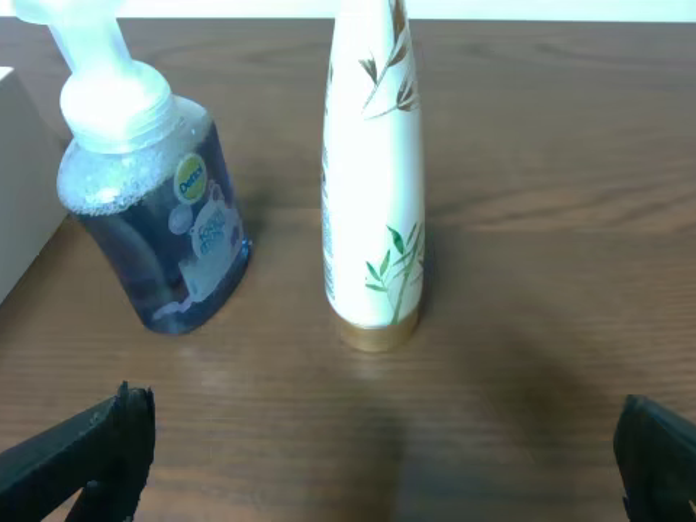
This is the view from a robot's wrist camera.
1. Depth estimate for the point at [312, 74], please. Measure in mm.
453
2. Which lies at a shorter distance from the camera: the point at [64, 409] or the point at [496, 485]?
point at [496, 485]
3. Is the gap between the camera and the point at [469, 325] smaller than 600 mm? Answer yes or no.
Yes
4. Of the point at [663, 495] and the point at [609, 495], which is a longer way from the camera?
point at [609, 495]
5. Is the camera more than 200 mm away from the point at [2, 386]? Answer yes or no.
Yes
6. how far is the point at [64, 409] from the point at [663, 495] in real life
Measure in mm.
252
